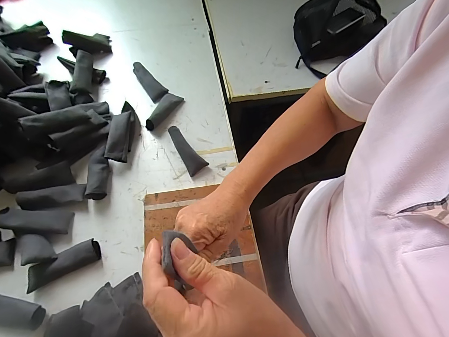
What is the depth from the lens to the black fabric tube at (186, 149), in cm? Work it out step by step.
Edge pixels: (168, 128), (200, 170)
Real span parallel to the image plane ≈ 10.4 cm
Span in pixels = √((200 − 168)² + (170 − 128)²) = 53 px
Focal length ≈ 240 px
Depth = focal length × real span / span in pixels = 240 × 10.4 / 53 = 47.1 cm
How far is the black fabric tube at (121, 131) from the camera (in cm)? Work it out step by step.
Edge pixels: (127, 102), (108, 159)
Real span parallel to the image plane ≈ 12.2 cm
Span in pixels = √((127 − 108)² + (159 − 102)²) = 60 px
Depth = focal length × real span / span in pixels = 240 × 12.2 / 60 = 48.8 cm
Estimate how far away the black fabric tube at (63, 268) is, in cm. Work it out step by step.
Edge pixels: (28, 280), (99, 246)
Real span parallel to the image plane ≈ 12.4 cm
Span in pixels = √((99 − 28)² + (280 − 246)²) = 79 px
Depth = focal length × real span / span in pixels = 240 × 12.4 / 79 = 37.7 cm
